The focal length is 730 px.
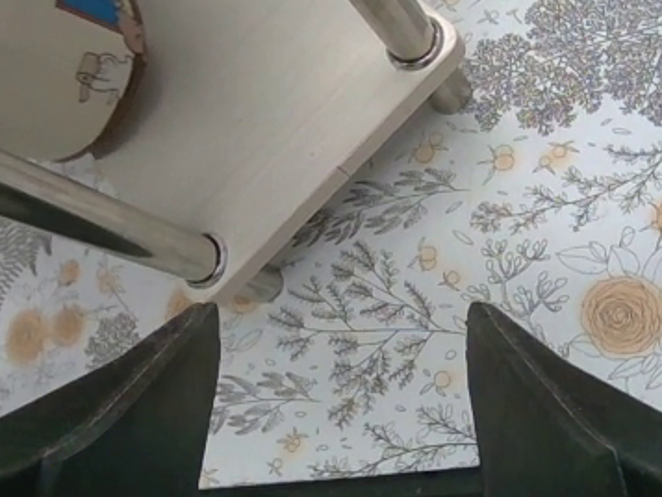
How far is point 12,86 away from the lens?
0.35 metres

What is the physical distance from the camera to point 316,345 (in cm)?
42.5

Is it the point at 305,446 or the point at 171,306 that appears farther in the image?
the point at 171,306

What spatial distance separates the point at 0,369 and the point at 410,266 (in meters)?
0.32

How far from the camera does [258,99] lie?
15.91 inches

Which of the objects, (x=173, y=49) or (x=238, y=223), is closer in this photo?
(x=238, y=223)

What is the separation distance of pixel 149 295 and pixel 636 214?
307 millimetres

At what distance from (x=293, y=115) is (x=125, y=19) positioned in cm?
10.2

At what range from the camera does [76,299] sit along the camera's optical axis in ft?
1.70

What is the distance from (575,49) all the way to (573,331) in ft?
0.51

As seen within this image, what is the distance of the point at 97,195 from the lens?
31.7cm

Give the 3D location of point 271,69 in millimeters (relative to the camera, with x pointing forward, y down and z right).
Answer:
(405, -100, -33)

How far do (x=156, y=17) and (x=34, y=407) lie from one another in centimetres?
40.5

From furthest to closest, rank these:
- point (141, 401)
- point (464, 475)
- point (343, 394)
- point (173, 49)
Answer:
point (173, 49)
point (343, 394)
point (464, 475)
point (141, 401)

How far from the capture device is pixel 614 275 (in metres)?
0.36

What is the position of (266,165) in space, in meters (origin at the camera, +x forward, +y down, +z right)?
(0.390, -0.044, -0.035)

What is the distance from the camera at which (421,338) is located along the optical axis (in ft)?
1.30

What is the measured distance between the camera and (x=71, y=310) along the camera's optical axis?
0.52 meters

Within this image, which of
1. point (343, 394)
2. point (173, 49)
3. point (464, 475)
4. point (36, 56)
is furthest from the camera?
point (173, 49)

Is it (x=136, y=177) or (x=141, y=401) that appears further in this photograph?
(x=136, y=177)

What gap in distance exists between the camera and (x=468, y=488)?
1.215 feet

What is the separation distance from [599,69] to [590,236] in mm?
93

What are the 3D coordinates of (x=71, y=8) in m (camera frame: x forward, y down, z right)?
(0.353, -0.117, -0.127)
